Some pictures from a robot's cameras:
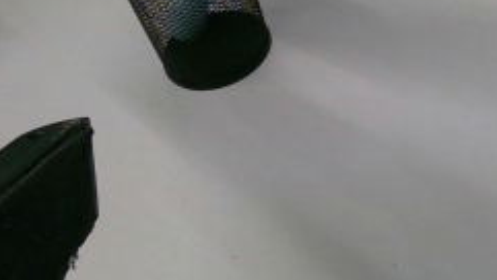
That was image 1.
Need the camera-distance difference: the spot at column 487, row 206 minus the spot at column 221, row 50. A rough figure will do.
-9 cm.
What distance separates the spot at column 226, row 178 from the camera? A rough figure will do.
26 cm.
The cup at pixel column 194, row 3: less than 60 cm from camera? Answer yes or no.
Yes.
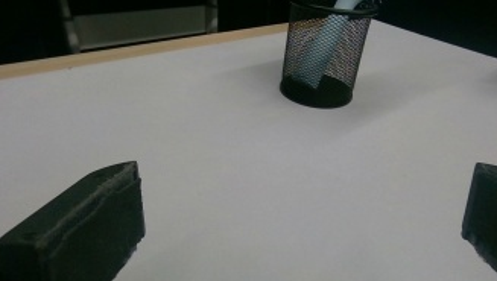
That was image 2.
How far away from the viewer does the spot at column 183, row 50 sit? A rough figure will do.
46 cm.
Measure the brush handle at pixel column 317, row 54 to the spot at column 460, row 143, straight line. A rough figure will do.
17 cm.
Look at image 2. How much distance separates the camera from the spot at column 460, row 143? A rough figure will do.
31 cm.
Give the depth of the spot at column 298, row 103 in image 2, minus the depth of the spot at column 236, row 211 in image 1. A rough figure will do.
10 cm.
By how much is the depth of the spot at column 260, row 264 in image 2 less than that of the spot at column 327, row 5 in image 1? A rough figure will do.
15 cm.
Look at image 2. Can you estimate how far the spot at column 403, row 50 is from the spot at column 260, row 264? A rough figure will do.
49 cm.
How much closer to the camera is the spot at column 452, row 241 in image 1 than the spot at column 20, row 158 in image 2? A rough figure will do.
4 cm.
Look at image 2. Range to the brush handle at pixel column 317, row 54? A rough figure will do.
32 cm.
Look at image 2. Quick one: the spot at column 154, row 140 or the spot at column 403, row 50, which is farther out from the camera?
The spot at column 403, row 50.
